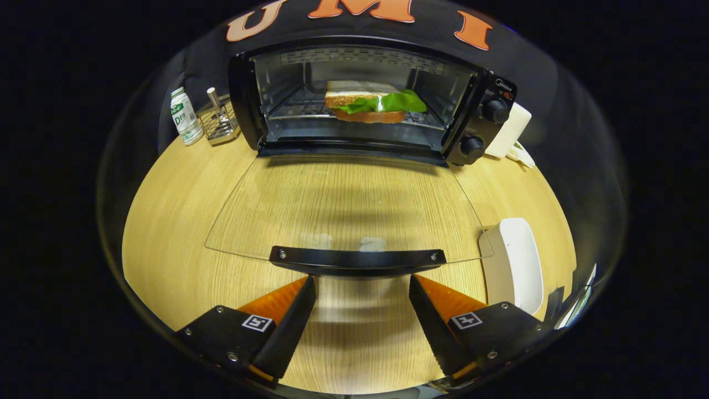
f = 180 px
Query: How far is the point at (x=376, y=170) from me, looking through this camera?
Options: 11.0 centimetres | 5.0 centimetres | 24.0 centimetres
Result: 24.0 centimetres
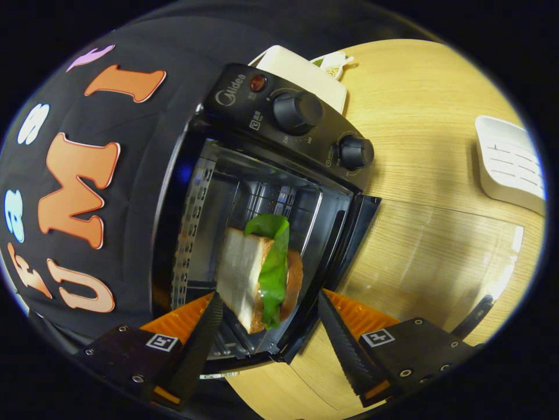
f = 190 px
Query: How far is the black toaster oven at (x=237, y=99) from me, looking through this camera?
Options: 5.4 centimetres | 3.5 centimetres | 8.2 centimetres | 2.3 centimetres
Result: 8.2 centimetres
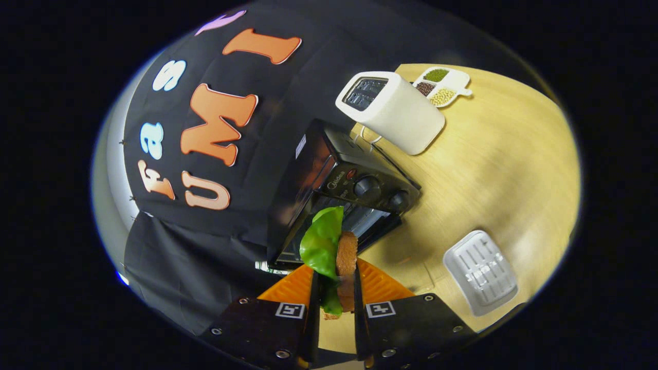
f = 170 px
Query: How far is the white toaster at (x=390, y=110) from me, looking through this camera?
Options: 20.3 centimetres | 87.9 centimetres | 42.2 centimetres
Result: 20.3 centimetres
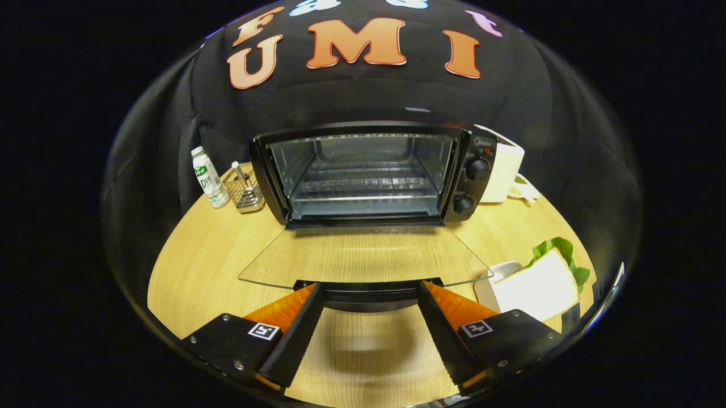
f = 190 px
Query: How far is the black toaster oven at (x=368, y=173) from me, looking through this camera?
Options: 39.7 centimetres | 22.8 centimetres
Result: 39.7 centimetres
